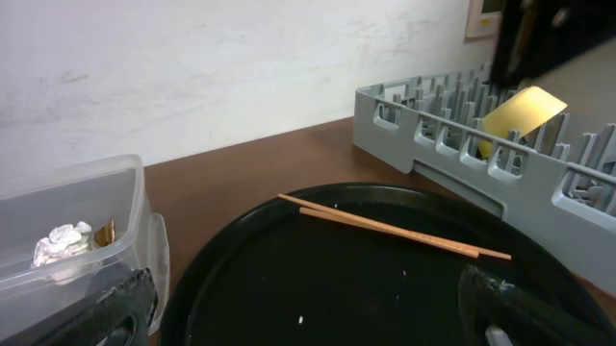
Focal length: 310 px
closer to gripper tips (the round tray @ x=298, y=279, the chopstick @ x=320, y=214): the round tray
